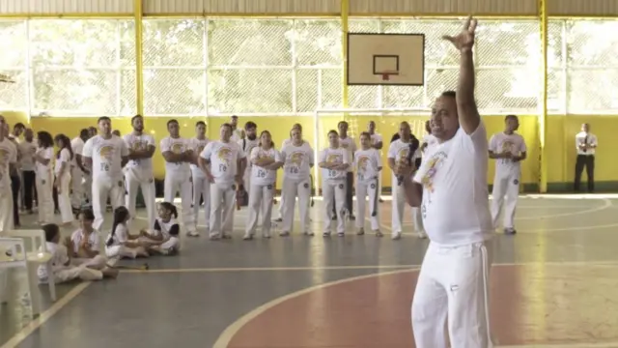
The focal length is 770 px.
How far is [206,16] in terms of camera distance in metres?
23.0

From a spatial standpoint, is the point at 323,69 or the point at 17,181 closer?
the point at 17,181

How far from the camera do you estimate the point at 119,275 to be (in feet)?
32.9

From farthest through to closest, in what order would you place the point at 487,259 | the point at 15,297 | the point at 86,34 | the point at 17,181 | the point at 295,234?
the point at 86,34 > the point at 17,181 > the point at 295,234 > the point at 15,297 > the point at 487,259

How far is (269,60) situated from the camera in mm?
23328

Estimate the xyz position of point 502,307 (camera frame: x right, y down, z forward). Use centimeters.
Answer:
(200, 138, 795)

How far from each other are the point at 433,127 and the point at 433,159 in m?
0.20

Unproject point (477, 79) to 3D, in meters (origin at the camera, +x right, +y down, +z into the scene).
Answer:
(5.24, -2.93, 23.92)

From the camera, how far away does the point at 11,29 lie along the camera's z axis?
22.8 metres

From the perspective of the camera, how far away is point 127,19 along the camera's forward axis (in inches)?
904

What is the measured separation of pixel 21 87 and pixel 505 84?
48.2 ft

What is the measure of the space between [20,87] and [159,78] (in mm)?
4107

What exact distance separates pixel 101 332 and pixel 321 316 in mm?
2113

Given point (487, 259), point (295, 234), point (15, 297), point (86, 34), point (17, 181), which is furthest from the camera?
point (86, 34)

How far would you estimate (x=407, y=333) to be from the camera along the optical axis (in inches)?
273

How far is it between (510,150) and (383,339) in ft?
25.4

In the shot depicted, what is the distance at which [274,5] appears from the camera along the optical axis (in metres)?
23.0

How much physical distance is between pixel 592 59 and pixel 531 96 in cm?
217

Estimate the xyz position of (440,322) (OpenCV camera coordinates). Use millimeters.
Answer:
(790, 889, 4609)

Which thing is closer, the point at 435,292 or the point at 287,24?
the point at 435,292

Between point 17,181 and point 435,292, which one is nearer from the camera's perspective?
point 435,292

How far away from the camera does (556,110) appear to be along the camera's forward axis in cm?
2412

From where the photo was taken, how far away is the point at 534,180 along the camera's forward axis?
79.1 feet
